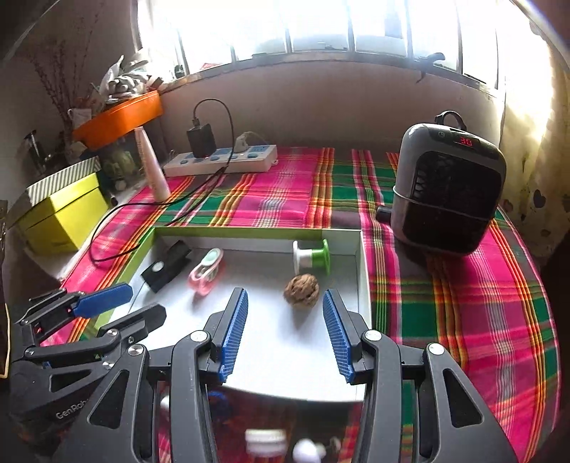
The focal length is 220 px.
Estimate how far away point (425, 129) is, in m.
0.142
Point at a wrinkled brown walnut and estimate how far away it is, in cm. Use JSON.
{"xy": [301, 291], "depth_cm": 16.8}
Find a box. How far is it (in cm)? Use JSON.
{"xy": [285, 357], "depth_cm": 15.4}
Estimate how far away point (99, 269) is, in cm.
25.0
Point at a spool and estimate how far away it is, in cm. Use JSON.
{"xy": [303, 258], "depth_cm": 19.1}
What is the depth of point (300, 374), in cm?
14.3
